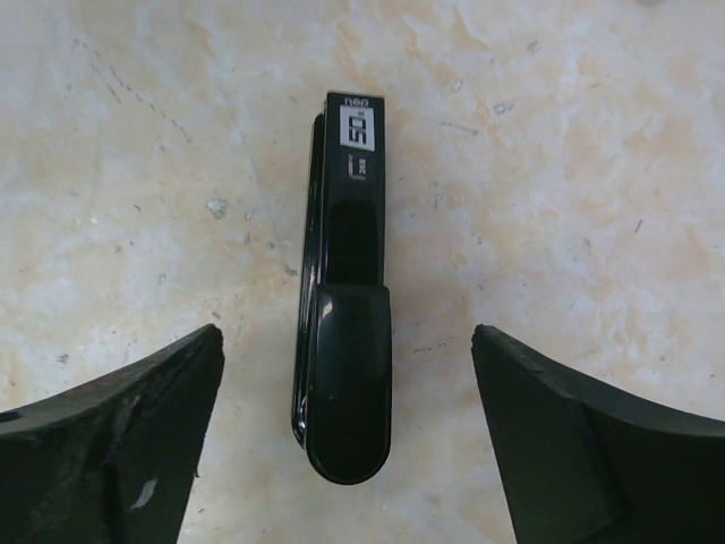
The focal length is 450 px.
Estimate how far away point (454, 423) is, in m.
0.202
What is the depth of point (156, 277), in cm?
19.2
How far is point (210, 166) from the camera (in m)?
0.199
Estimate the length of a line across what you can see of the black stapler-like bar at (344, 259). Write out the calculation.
Physical size ≈ 14.1 cm
Edge pixels: (339, 483), (349, 94)
Size in pixels = √((349 - 339)² + (483 - 94)²) = 389 px
